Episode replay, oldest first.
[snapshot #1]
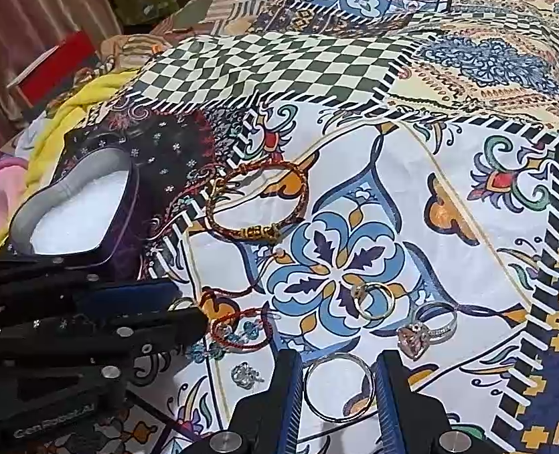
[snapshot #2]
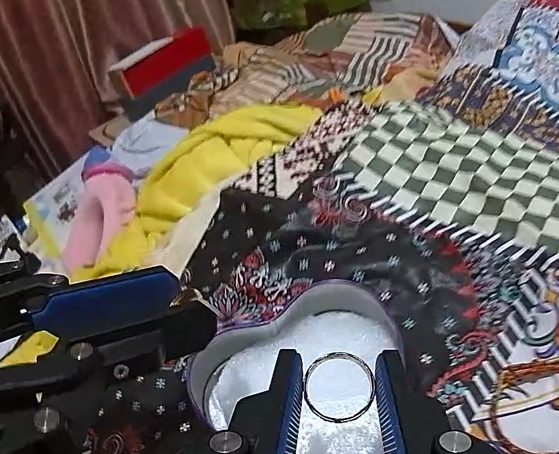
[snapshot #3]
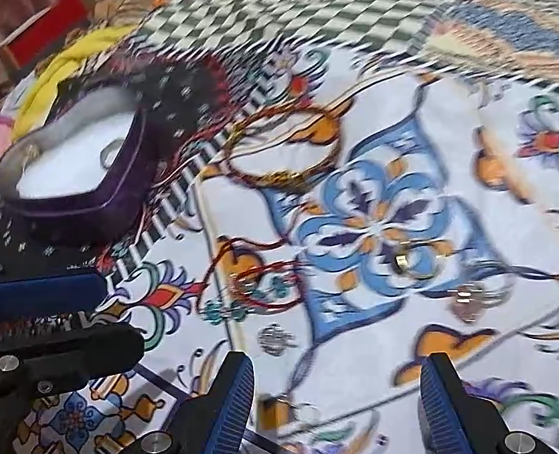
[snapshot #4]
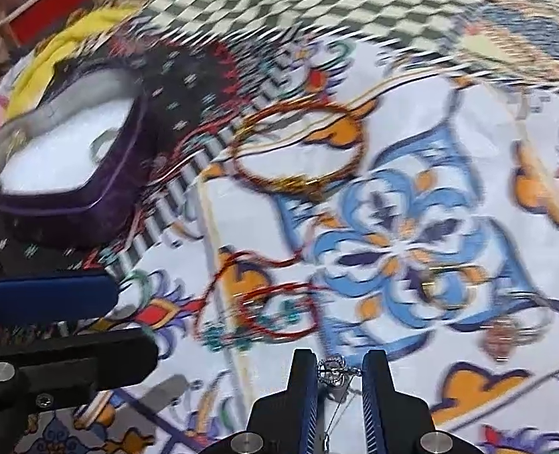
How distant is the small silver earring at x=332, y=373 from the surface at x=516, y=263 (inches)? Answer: 3.3 inches
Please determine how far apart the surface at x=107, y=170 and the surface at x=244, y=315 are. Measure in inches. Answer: 3.4 inches
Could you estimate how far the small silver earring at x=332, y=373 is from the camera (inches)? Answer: 5.2 inches
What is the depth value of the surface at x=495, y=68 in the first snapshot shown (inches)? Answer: 10.8 inches
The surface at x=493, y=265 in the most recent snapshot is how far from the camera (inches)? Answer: 5.7 inches
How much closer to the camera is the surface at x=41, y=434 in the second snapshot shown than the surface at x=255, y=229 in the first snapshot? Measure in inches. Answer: 6.2 inches
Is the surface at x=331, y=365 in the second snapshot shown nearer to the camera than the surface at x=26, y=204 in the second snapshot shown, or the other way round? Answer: the surface at x=331, y=365 in the second snapshot shown
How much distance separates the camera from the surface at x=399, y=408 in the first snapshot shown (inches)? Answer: 3.4 inches
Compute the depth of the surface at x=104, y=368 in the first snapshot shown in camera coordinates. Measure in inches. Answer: 5.5 inches
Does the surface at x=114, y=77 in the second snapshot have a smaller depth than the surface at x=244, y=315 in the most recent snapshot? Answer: no
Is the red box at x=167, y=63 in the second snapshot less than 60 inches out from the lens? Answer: yes
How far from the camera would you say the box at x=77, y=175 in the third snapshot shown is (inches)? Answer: 8.3 inches
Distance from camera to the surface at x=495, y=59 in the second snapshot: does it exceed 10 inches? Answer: yes
